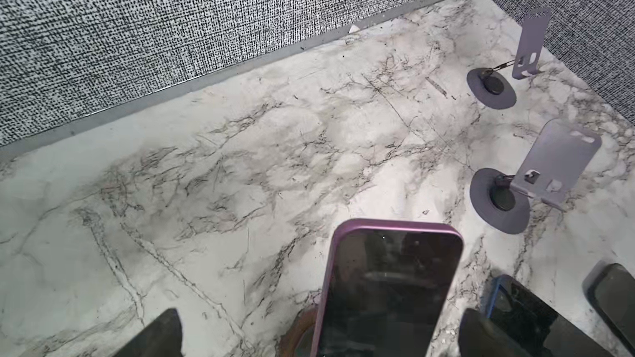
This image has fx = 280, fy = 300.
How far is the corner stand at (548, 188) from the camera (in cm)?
29.3
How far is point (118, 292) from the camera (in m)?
0.249
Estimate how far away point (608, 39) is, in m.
0.512
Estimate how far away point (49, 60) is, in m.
0.279
